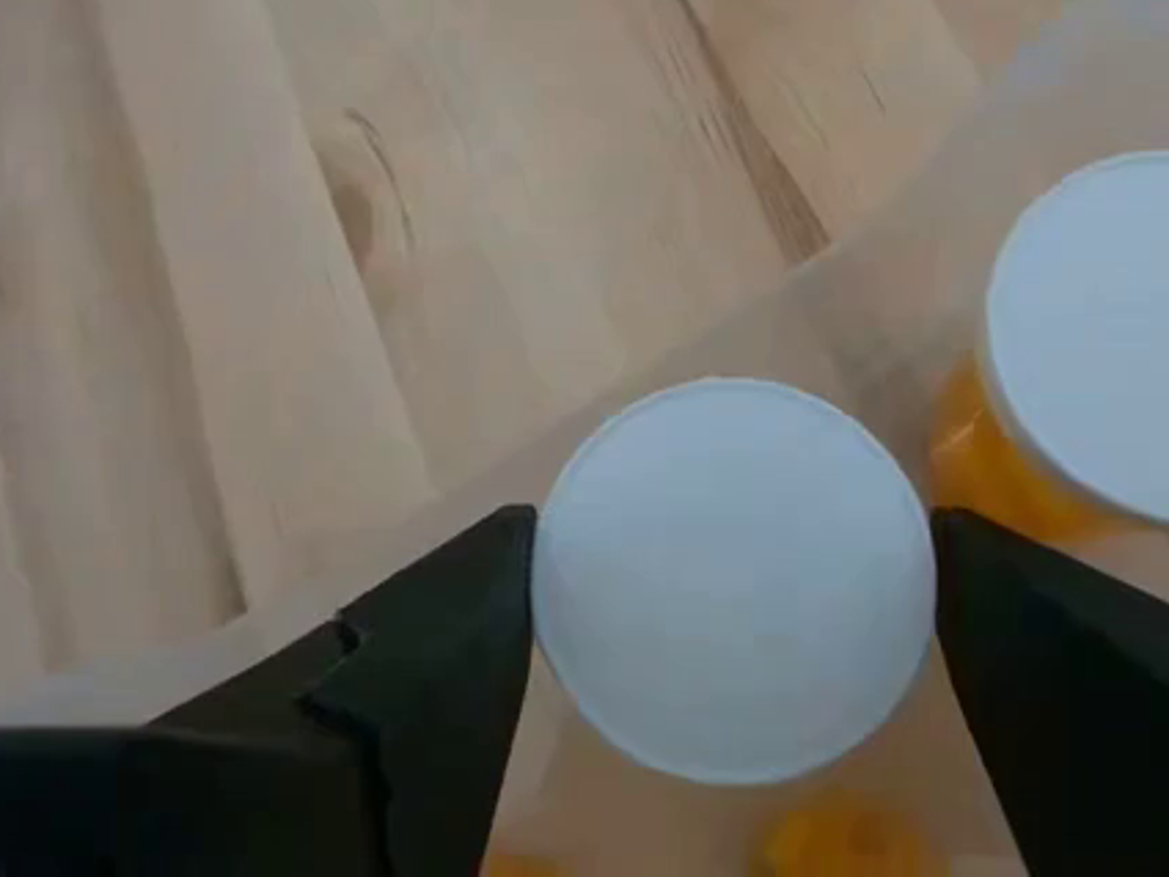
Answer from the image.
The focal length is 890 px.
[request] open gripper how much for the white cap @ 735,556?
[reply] I'd say 4.3 centimeters.
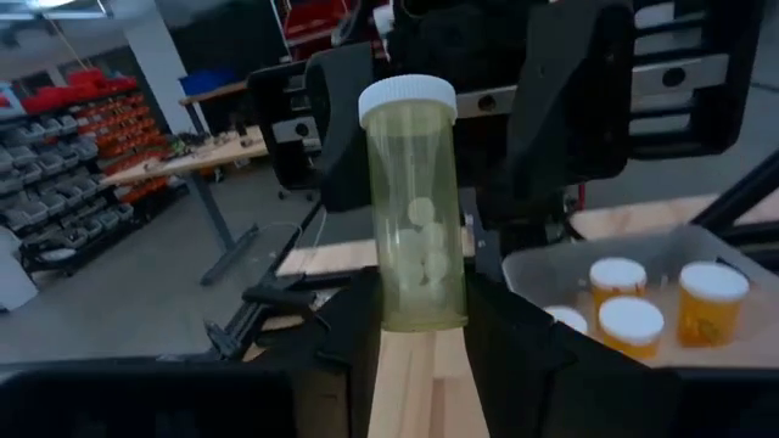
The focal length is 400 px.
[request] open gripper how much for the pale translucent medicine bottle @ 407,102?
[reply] I'd say 2.1 centimeters.
